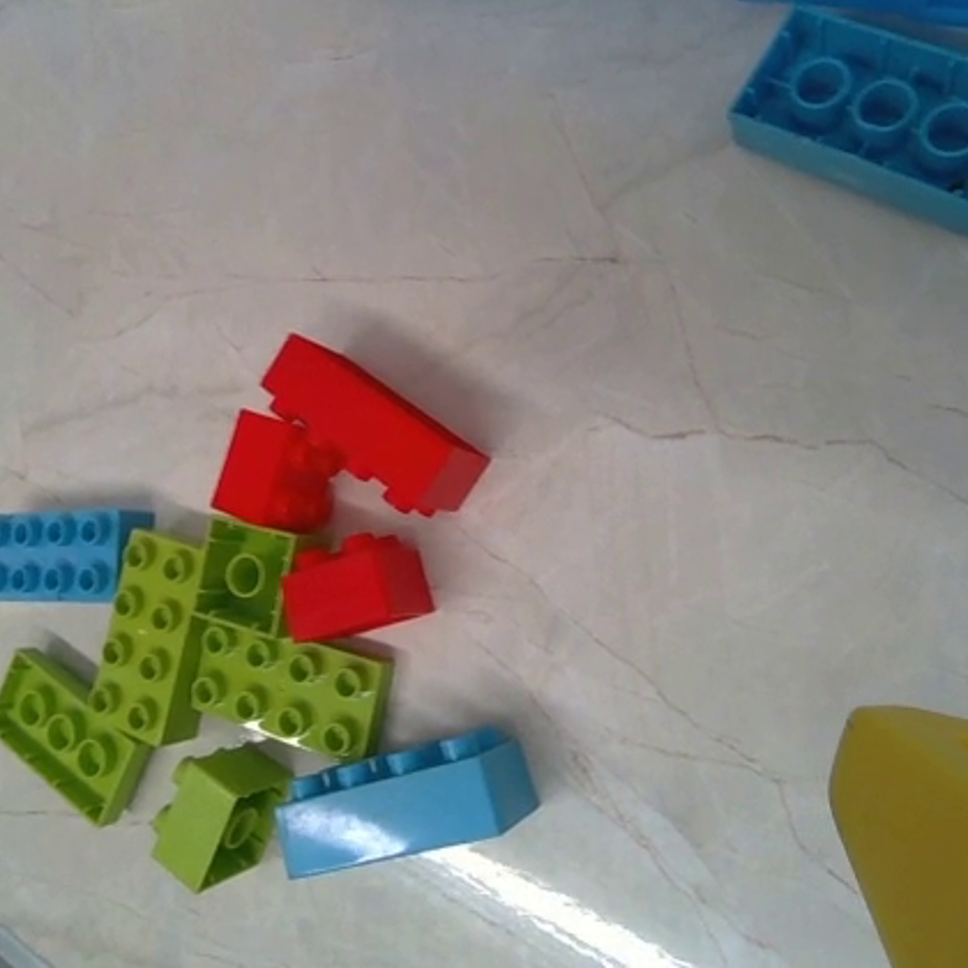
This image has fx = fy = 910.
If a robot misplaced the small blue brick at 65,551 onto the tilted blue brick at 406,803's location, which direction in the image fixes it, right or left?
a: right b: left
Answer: b
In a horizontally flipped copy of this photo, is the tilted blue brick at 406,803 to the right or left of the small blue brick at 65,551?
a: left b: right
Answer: a
